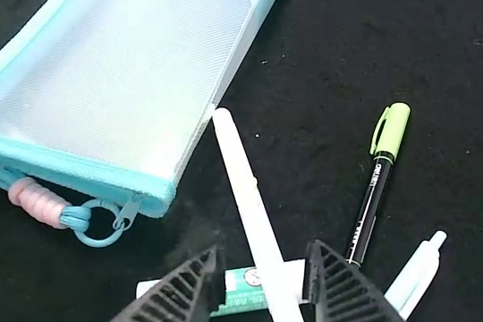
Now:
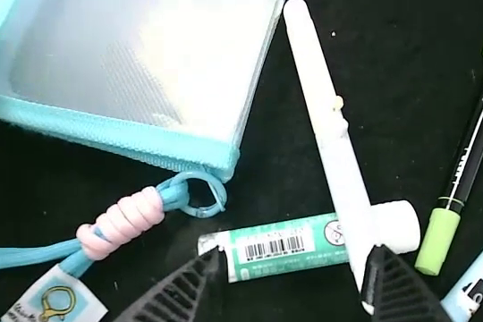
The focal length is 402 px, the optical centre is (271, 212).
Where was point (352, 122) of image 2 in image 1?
[270, 200]
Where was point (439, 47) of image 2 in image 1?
[338, 147]
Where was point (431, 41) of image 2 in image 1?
[332, 143]
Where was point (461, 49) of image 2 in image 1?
[354, 149]
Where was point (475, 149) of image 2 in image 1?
[366, 222]
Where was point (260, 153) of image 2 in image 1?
[196, 226]
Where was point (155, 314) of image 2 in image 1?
on the gripper
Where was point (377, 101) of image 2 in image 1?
[292, 186]
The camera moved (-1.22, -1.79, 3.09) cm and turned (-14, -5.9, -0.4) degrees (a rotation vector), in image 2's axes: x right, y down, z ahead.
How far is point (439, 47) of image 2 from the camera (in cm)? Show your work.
In image 1: (338, 147)
Lens distortion: small
With the camera's turn undone = (338, 147) rotated by (14, 5.9, 0.4) degrees = (389, 37)
Disparity in x = 389 − 439 = -50 px
Pixels from centre = 389 − 271 = 118 px
Depth = (focal length × move right − pixels from centre × move ahead) ÷ disparity = (402 × (-1.22) − 118 × 3.09) ÷ (-50) = (-490.44 − 364.62) ÷ (-50) = -855.06 ÷ (-50) = 17.1 cm
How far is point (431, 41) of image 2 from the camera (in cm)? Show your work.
In image 1: (332, 143)
Lens distortion: small
With the camera's turn undone = (332, 143) rotated by (14, 5.9, 0.4) degrees = (383, 33)
Disparity in x = 383 − 431 = -48 px
Pixels from centre = 383 − 271 = 112 px
Depth = (focal length × move right − pixels from centre × move ahead) ÷ disparity = (402 × (-1.22) − 112 × 3.09) ÷ (-48) = (-490.44 − 346.08) ÷ (-48) = -836.52 ÷ (-48) = 17.4 cm
